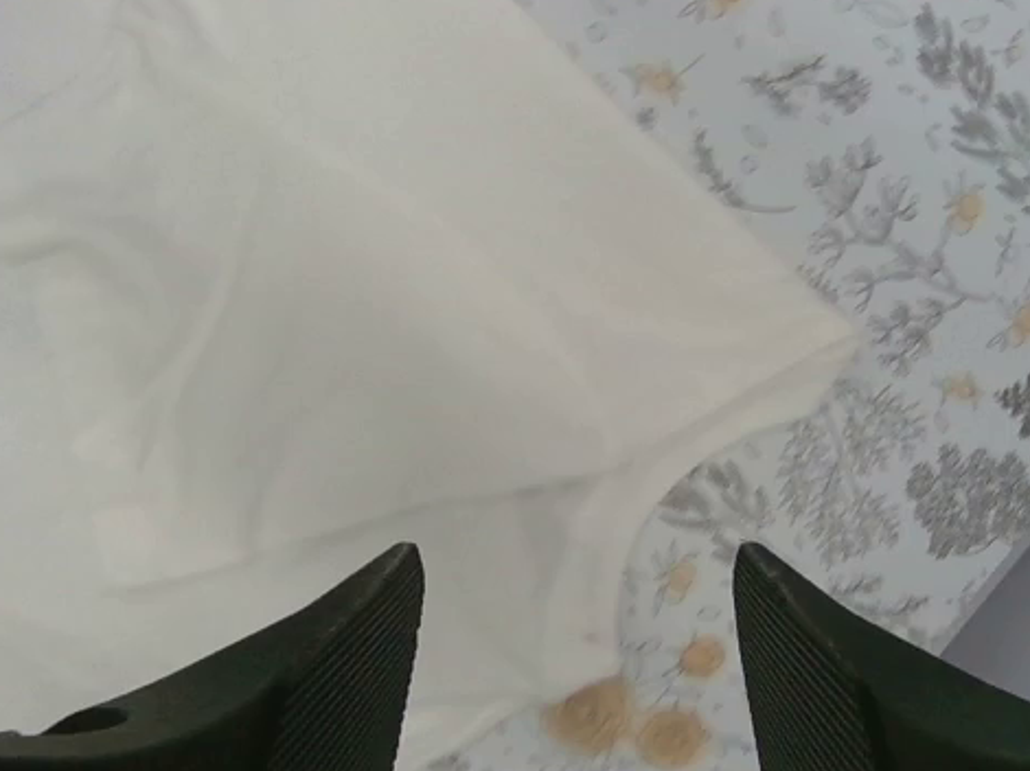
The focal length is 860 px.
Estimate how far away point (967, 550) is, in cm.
39.3
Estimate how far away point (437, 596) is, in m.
0.350
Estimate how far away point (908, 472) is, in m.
0.382
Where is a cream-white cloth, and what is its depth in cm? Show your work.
Position in the image: (375, 288)
Opposite edges: (80, 76), (614, 602)
Span in the image = sqrt((614 - 80)^2 + (602 - 76)^2) = 750 px
Real span: about 28.0 cm
Depth = focal length * real span / span in the image = 860 * 28.0 / 750 = 32.1 cm
